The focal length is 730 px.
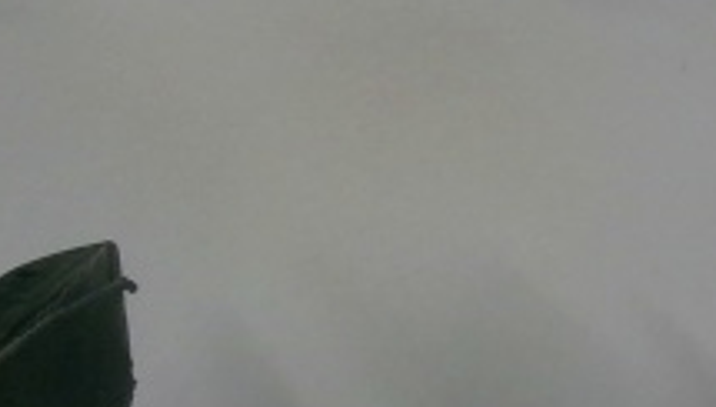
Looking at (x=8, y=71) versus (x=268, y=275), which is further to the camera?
(x=8, y=71)

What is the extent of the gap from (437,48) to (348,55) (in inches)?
1.20

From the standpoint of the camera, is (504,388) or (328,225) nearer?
(504,388)

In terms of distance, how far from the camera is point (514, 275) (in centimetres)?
17.6

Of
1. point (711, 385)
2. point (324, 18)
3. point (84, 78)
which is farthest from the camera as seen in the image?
point (324, 18)

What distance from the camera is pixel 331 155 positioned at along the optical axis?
21.1 centimetres

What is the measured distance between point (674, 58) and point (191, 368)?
0.182m

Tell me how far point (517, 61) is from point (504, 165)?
0.169 ft

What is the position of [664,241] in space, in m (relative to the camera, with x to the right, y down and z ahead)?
(0.079, 0.010, 0.181)

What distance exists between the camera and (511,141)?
0.211 metres

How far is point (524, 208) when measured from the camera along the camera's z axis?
192 mm

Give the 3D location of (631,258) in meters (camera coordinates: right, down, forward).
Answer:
(0.069, 0.014, 0.178)

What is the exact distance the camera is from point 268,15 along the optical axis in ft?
0.868

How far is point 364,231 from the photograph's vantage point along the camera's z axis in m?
0.189

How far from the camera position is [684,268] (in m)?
0.175

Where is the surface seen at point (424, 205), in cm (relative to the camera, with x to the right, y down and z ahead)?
(1.8, 0.1, 19.5)

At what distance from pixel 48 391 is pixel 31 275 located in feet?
0.050

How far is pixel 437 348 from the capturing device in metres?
0.163

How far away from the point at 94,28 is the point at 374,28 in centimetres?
9.8

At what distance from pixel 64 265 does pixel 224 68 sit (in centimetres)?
16.8

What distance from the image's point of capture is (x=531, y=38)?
24.8 cm

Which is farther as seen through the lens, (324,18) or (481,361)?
(324,18)

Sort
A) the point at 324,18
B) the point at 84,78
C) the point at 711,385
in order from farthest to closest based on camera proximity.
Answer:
1. the point at 324,18
2. the point at 84,78
3. the point at 711,385
